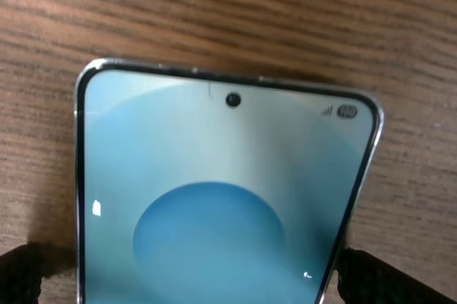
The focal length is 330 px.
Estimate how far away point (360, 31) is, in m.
0.08
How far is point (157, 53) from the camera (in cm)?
7.8
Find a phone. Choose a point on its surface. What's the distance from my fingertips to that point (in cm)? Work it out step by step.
Where the fingertips would meet: pixel (192, 264), depth ≈ 9.5 cm
Phone: pixel (222, 157), depth ≈ 8.2 cm
Forward = object depth − fingertip depth = 8.2 − 9.5 = -1.3 cm
Right of the fingertips ≈ 0.8 cm
Down from the fingertips ≈ -3.2 cm
Straight-line distance = √(forward² + right² + down²) = √((-1.3)² + 0.8² + (-3.2)²) = 3.5 cm
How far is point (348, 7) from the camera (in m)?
0.07
